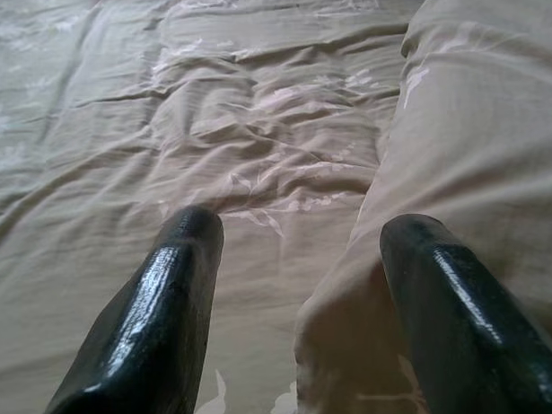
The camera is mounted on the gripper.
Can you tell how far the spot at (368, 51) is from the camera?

Seen from the camera, the spot at (368, 51) lies at a depth of 0.585 meters.

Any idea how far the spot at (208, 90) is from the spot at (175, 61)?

The straight-line distance between the spot at (208, 90) and the spot at (175, 61) is 0.115 meters.

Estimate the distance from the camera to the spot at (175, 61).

From the lens, the spot at (175, 61) is about 0.600 meters away.

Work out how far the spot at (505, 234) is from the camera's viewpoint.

From the viewpoint of this photo, the spot at (505, 234) is 0.200 meters away.

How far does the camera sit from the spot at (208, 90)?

The distance between the camera and the spot at (208, 90) comes out to 0.537 meters.

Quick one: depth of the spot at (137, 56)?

Seen from the camera, the spot at (137, 56) lies at a depth of 0.624 meters.

